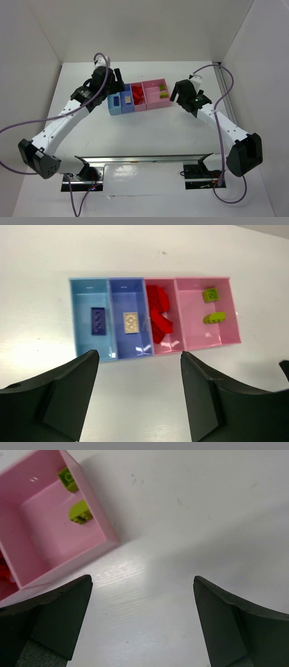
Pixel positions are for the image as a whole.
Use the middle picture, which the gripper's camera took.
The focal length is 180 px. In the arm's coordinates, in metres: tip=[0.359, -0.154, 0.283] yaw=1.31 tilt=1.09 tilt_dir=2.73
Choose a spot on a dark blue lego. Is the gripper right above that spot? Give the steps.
Dark blue lego: pixel (97, 321)
Going straight down, the gripper lands at: (109, 362)
Error right in the image ~ -0.031 m
Error up in the image ~ 0.089 m
Image right, in the arm's axes = (cos(yaw), sin(yaw)) = (cos(1.31), sin(1.31)) = (0.258, 0.966)
Image up, in the arm's axes = (-sin(yaw), cos(yaw)) = (-0.966, 0.258)
Move = error right * image right + error up * image up = -0.031 * (0.258, 0.966) + 0.089 * (-0.966, 0.258) = (-0.094, -0.007) m
New position = tip + move = (0.359, -0.154) + (-0.094, -0.007) = (0.265, -0.161) m
Distance to move = sqrt((-0.094)**2 + (-0.007)**2) = 0.094 m
Lined up (within 0.02 m)? 0.094 >= 0.02, so no
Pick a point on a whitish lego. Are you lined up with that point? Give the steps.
Whitish lego: pixel (131, 322)
Going straight down, the gripper lands at: (109, 362)
Error right in the image ~ 0.045 m
Error up in the image ~ 0.092 m
Image right, in the arm's axes = (cos(yaw), sin(yaw)) = (cos(1.31), sin(1.31)) = (0.258, 0.966)
Image up, in the arm's axes = (-sin(yaw), cos(yaw)) = (-0.966, 0.258)
Move = error right * image right + error up * image up = 0.045 * (0.258, 0.966) + 0.092 * (-0.966, 0.258) = (-0.077, 0.067) m
New position = tip + move = (0.359, -0.154) + (-0.077, 0.067) = (0.282, -0.087) m
Distance to move = sqrt((-0.077)**2 + 0.067**2) = 0.102 m
Lined up (within 0.02 m)? 0.102 >= 0.02, so no
